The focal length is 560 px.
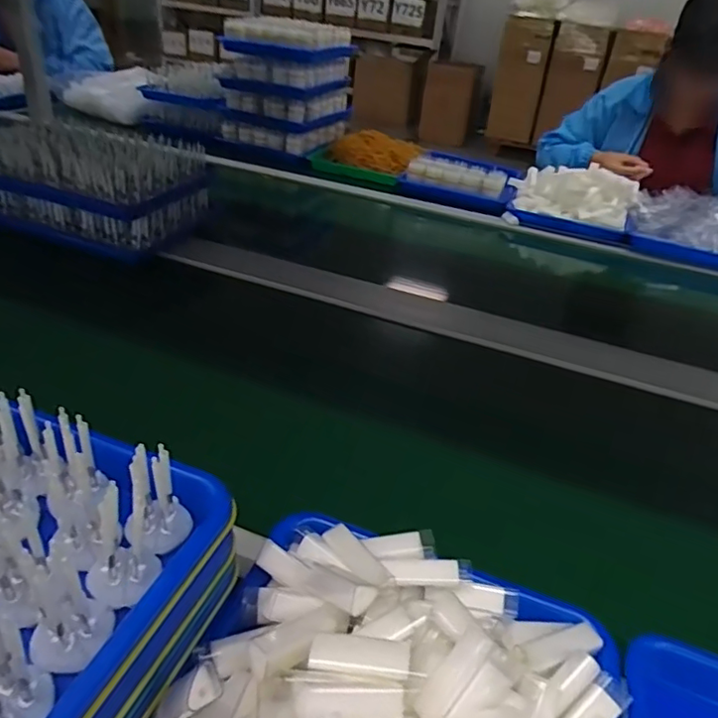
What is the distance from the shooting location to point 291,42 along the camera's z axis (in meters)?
1.23

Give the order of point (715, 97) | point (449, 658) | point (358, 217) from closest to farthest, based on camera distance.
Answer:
point (449, 658), point (715, 97), point (358, 217)

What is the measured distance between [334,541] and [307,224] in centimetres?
135.3

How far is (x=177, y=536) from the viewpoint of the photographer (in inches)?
13.37

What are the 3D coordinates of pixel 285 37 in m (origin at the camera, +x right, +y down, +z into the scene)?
(-0.160, -0.697, 1.220)

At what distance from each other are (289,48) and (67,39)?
1.05 meters

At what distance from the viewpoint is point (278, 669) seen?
0.30 m

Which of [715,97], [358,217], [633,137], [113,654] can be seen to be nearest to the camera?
[113,654]

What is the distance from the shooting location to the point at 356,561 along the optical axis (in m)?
0.40

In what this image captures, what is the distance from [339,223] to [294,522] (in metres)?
1.36

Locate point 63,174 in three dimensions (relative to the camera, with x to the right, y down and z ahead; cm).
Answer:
(-44.3, -27.8, 84.5)

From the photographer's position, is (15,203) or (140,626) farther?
(15,203)

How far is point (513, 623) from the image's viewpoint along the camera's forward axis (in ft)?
1.21

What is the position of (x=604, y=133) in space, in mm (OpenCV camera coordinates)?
(627, -577, 1439)

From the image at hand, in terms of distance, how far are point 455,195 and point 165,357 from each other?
0.71 metres

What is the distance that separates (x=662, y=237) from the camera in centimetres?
109.5

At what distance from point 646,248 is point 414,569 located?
0.92m

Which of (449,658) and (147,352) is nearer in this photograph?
(449,658)

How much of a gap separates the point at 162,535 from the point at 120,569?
30 millimetres

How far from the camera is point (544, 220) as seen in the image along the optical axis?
1117 millimetres

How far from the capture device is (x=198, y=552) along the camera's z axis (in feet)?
1.03

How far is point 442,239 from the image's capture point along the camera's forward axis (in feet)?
4.72

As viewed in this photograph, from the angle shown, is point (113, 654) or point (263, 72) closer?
point (113, 654)
